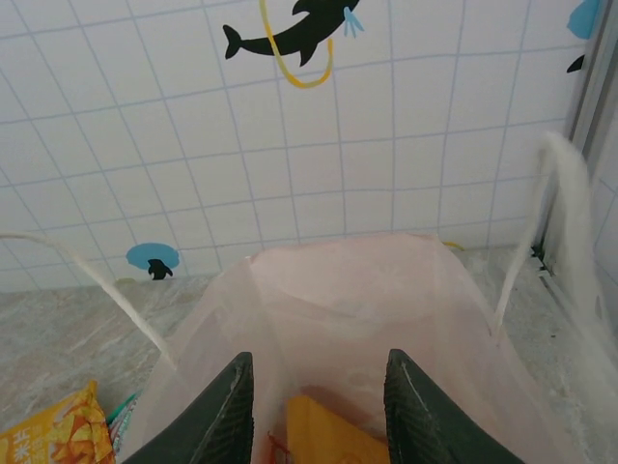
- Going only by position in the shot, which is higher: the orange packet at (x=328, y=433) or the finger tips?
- the finger tips
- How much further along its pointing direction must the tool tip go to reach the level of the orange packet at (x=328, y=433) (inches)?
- 3.8 inches
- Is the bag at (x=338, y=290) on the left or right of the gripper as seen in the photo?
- right
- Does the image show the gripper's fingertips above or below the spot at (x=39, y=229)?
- below
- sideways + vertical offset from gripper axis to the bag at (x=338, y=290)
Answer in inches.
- right by 0.5 inches and down by 2.3 inches
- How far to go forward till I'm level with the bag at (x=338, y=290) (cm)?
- 12.1 centimeters
